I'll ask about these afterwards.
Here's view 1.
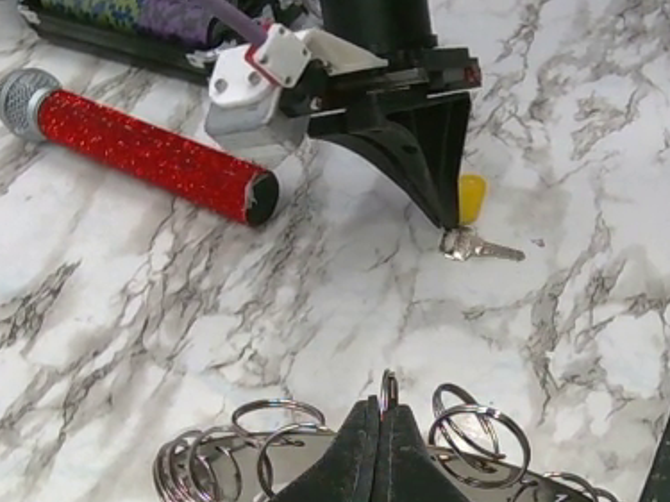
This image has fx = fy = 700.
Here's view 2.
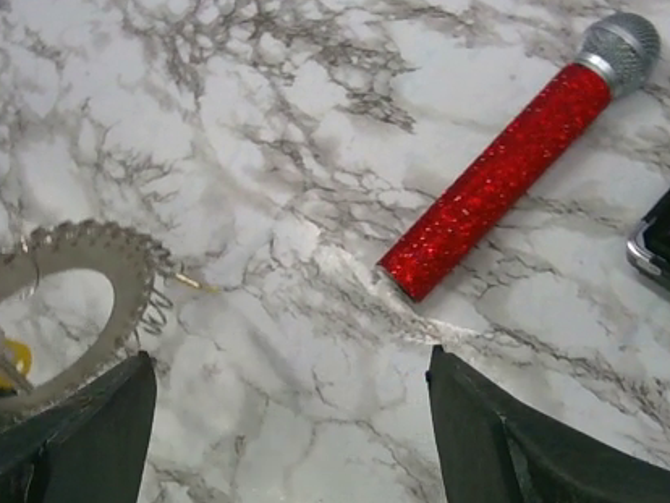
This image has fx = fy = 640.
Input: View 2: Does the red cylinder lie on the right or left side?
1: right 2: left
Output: 1
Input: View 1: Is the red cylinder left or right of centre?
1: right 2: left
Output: 2
